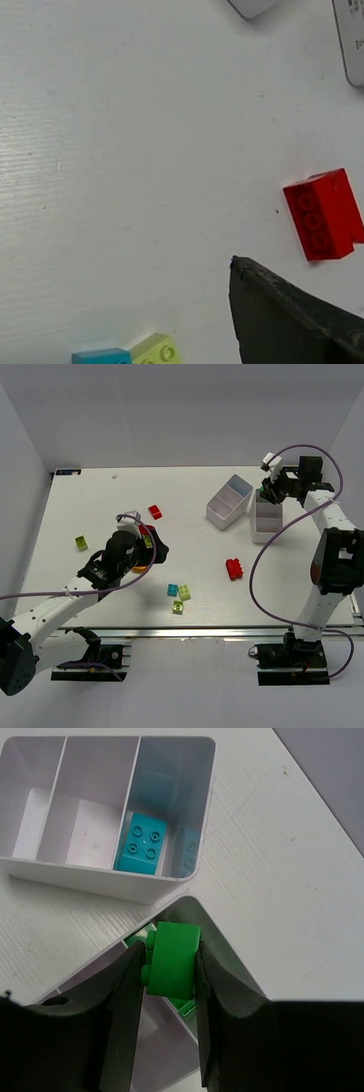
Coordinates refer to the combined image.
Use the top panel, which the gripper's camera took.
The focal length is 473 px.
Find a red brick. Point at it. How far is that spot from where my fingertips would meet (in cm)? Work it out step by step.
Where the fingertips would meet: at (96, 266), depth ≈ 14.9 cm
Red brick: at (324, 215), depth ≈ 35.6 cm
Ahead = object depth - fingertip depth = 35.6 - 14.9 = 20.7 cm
Right of the fingertips ≈ 16.6 cm
Down from the fingertips ≈ -1.5 cm
Straight-line distance = sqrt(ahead^2 + right^2 + down^2) = sqrt(20.7^2 + 16.6^2 + (-1.5)^2) = 26.6 cm
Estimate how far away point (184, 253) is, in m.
0.336
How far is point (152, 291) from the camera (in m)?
0.321
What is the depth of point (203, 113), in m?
0.358
